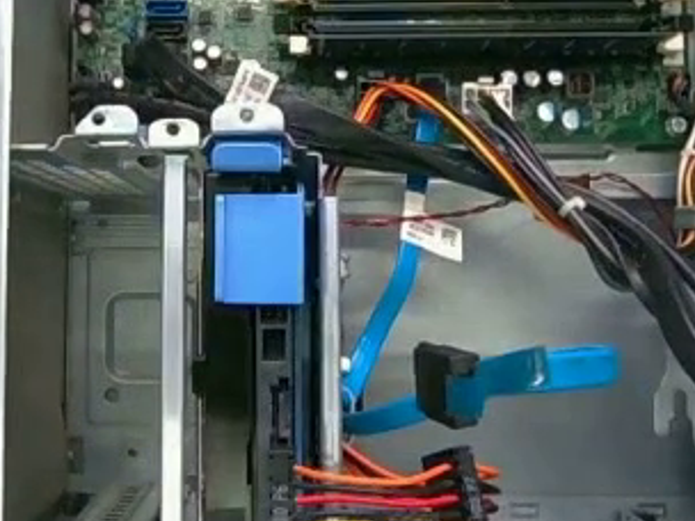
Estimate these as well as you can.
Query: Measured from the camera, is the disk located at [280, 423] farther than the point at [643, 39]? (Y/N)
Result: N
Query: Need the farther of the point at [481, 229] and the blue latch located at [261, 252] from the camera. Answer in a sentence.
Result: The point at [481, 229], it's more distant.
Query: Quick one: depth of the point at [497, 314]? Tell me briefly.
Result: About 38.0 cm from the camera.
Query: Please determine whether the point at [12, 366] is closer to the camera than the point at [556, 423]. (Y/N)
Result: Y
